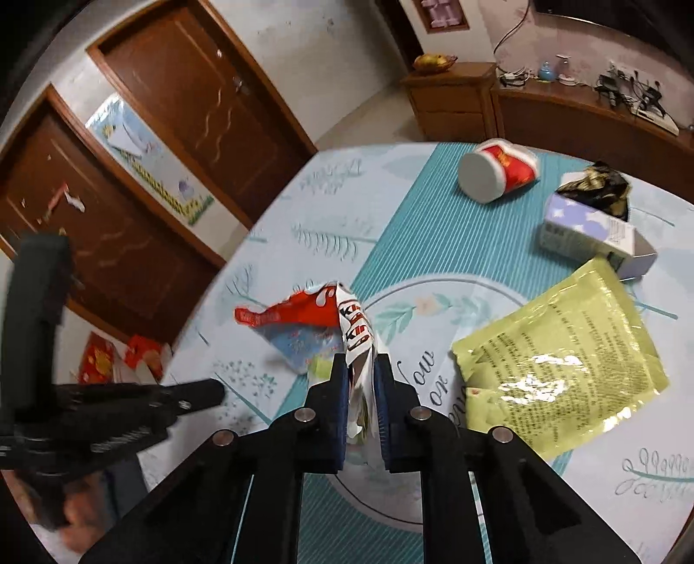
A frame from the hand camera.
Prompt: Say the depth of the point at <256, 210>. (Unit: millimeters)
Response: 2105 millimeters.

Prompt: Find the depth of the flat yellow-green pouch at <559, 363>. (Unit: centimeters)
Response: 13.1 centimeters.

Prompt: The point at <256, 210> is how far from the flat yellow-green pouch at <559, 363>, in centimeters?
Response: 233.7 centimeters.

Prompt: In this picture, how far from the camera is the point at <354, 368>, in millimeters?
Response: 122 millimeters.

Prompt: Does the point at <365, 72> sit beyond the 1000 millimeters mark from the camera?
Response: Yep.

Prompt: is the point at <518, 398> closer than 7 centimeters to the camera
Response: Nope.

